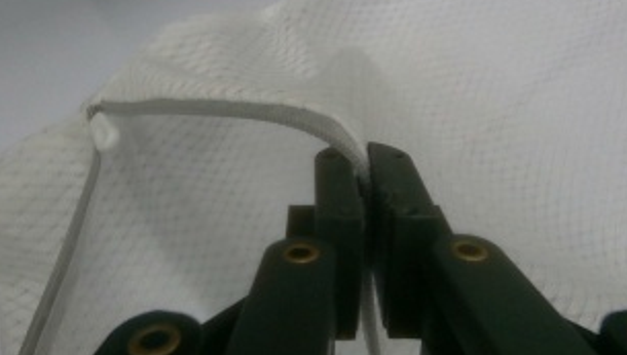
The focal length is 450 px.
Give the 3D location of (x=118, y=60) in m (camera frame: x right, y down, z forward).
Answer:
(-0.104, -0.063, 0.234)

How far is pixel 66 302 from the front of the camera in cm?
18.5

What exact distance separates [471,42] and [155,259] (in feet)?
0.664

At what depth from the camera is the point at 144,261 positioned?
0.629ft

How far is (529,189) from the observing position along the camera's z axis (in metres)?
0.221

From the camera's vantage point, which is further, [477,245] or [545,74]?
[545,74]

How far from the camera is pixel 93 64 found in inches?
9.16

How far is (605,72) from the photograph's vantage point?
0.818 ft

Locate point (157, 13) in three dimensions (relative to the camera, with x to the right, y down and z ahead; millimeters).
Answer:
(-88, -93, 246)

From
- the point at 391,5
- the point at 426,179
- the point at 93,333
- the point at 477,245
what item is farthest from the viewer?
the point at 391,5

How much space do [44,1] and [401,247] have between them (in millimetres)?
259

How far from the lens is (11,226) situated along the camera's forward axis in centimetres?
18.9

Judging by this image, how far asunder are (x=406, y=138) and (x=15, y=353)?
193 mm

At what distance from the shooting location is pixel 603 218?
218mm

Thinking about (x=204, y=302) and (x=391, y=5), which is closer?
(x=204, y=302)

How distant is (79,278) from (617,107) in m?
0.282

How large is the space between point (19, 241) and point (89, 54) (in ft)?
0.339

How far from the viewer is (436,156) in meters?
0.220

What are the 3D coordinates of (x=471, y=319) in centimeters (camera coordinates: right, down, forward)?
(2.0, 1.8, 5.8)

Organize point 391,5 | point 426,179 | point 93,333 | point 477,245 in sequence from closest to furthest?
1. point 477,245
2. point 93,333
3. point 426,179
4. point 391,5

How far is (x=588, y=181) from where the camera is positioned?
0.225m

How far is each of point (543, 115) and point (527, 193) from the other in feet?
0.158
